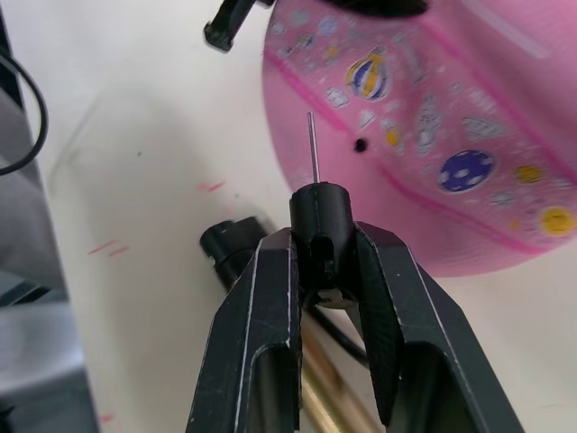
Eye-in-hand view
Pixel (216, 41) is at a depth of 167 mm.
The camera is separated from pixel (344, 386) by 205 mm.
From the look of it, pixel (362, 22) is 173 mm from the camera.
